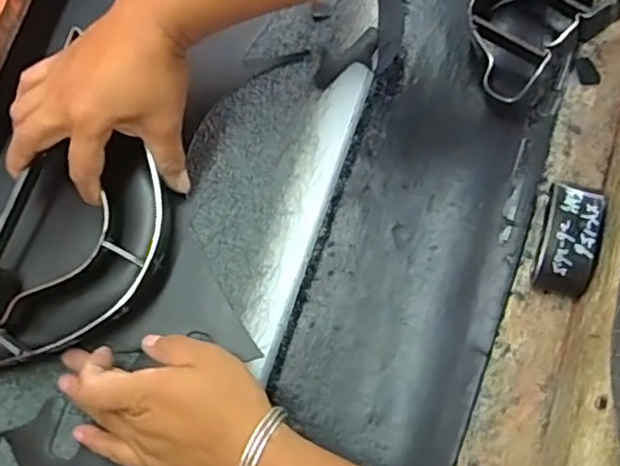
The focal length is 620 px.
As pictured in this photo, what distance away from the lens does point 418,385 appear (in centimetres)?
43.4

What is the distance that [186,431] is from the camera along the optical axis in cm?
37.0

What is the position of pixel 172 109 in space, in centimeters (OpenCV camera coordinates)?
(-8.9, -8.0, 40.3)

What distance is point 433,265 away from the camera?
47.0 cm

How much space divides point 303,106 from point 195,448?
26.1 cm

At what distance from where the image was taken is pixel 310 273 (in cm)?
47.8

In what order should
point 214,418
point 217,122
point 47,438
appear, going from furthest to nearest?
point 217,122
point 47,438
point 214,418

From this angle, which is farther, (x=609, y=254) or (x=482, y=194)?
(x=482, y=194)

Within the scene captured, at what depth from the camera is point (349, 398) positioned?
45.2 cm

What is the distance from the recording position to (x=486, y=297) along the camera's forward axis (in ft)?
1.458

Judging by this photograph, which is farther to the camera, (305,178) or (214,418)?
(305,178)

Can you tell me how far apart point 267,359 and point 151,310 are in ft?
0.306

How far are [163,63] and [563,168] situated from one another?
0.296m

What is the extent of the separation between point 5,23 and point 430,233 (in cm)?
34.8

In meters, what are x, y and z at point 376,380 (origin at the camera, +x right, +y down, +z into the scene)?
(0.049, 0.109, 0.455)

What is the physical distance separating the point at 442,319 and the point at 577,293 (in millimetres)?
92

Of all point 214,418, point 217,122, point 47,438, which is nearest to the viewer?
point 214,418

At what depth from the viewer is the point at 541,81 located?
48.7 cm

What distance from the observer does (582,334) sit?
41.2cm

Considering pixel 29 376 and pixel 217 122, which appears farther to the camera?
pixel 217 122

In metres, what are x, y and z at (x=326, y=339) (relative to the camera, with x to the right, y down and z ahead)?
(0.012, 0.080, 0.463)

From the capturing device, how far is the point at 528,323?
440mm

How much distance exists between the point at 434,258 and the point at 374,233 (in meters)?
0.050
